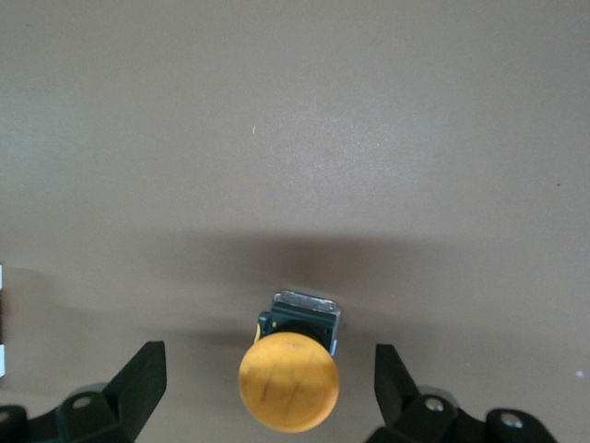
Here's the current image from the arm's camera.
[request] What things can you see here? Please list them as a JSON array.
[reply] ["round yellow button-like object with a dark base", "two black gripper fingers", "plain greyish surface", "partly visible black and white object at the left edge"]
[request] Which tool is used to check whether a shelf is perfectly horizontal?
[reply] A spirit level
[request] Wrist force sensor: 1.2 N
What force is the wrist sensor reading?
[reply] 1.2 N
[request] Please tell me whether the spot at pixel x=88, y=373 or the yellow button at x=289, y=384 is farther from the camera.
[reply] the spot at pixel x=88, y=373
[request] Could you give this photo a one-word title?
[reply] Button
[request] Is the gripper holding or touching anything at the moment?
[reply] Nothing that I can see
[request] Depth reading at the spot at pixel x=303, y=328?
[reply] about 16.6 centimetres
